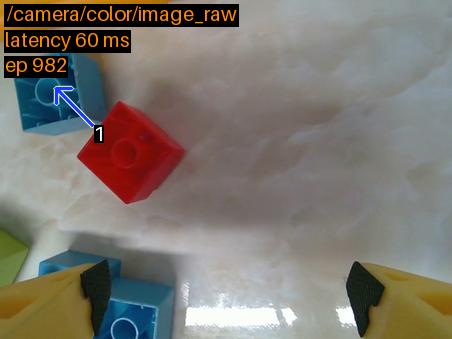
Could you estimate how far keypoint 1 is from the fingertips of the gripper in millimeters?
Approx. 115 millimeters.

